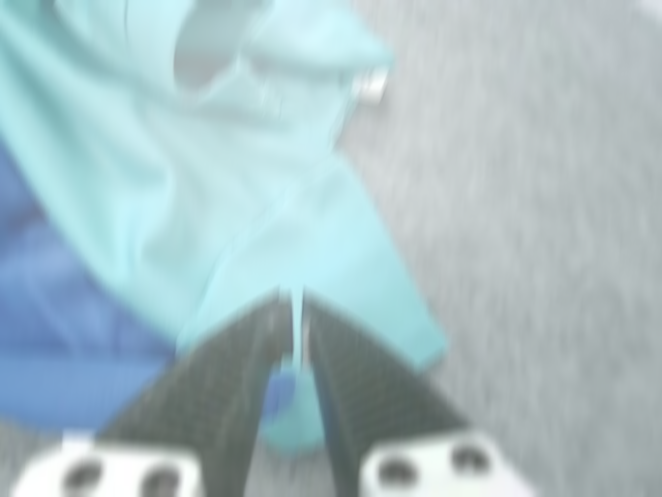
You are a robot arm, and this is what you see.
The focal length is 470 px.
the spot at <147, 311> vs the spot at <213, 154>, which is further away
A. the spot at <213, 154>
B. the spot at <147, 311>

A

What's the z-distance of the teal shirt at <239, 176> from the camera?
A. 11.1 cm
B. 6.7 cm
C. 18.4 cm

C

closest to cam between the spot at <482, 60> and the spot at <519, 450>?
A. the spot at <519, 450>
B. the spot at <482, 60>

A

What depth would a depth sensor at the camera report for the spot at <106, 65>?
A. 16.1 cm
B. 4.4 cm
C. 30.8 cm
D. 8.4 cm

A

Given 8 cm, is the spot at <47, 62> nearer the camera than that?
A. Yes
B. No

B

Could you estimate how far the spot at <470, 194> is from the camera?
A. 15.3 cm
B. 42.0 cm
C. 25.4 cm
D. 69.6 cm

C

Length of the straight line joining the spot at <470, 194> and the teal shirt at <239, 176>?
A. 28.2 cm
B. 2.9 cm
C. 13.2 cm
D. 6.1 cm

C

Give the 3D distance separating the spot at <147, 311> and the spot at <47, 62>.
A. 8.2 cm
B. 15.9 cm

A

